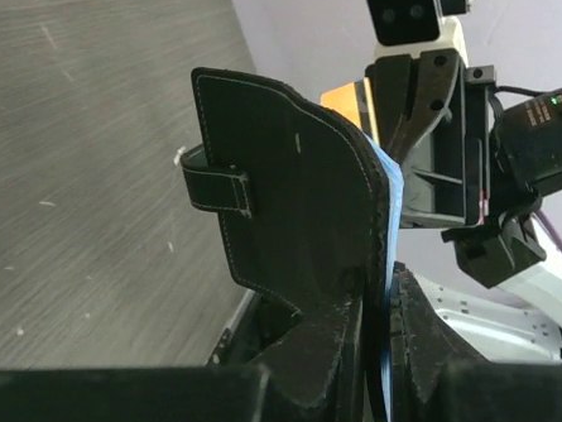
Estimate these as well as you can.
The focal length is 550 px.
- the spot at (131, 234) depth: 41.5cm
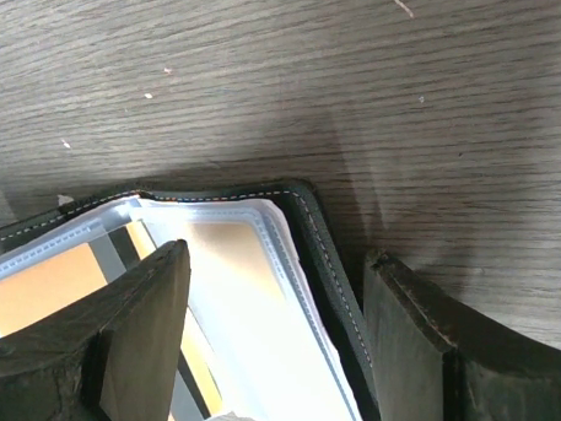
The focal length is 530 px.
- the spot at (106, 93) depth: 16.0cm
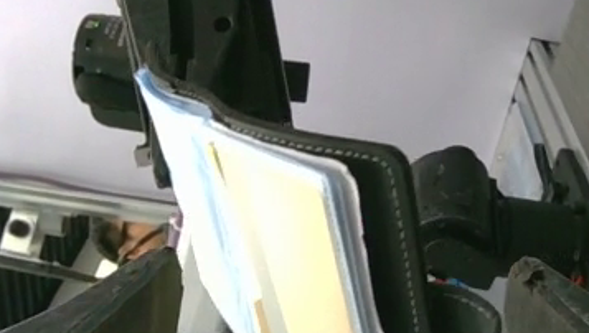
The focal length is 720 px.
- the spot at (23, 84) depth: 85.6cm
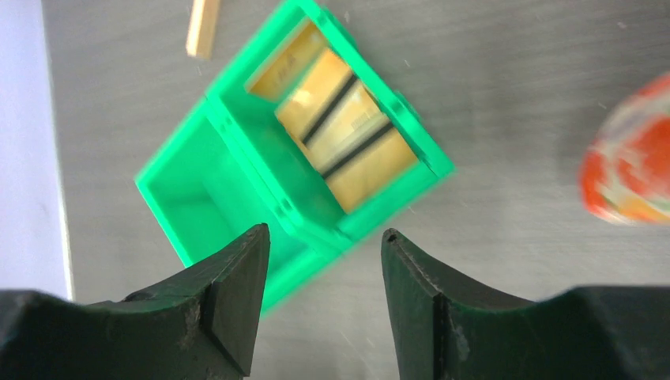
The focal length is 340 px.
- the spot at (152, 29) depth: 42.1cm
